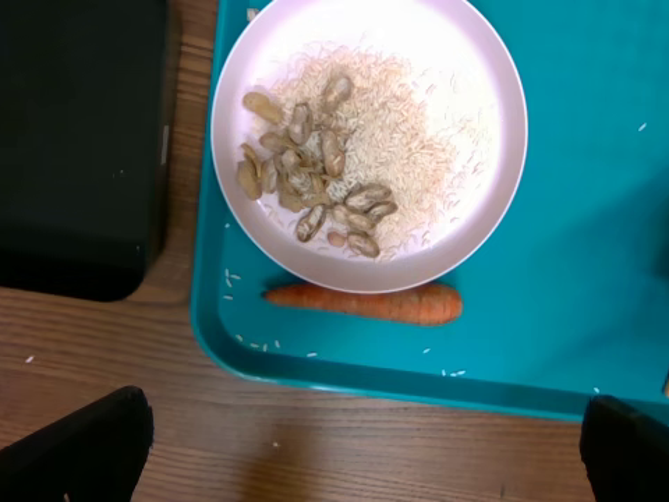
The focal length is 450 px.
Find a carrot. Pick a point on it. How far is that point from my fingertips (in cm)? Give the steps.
Where the fingertips would meet: pixel (363, 412), depth ≈ 9.5 cm
Carrot: pixel (427, 306), depth ≈ 28.9 cm
Forward = object depth - fingertip depth = 28.9 - 9.5 = 19.4 cm
Right of the fingertips ≈ 3.9 cm
Down from the fingertips ≈ 0.1 cm
Distance = √(forward² + right² + down²) = √(19.4² + 3.9² + 0.1²) = 19.8 cm
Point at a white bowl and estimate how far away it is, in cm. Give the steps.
Position in the image: (452, 39)
Edge pixels: (212, 146), (526, 146)
Apparent size = 526 - 212 = 314 px
True size ≈ 18.8 cm
Distance = focal length · true size / apparent size = 450 · 18.8 / 314 = 26.9 cm
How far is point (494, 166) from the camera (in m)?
0.286
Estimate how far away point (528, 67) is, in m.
0.279
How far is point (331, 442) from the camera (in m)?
0.339
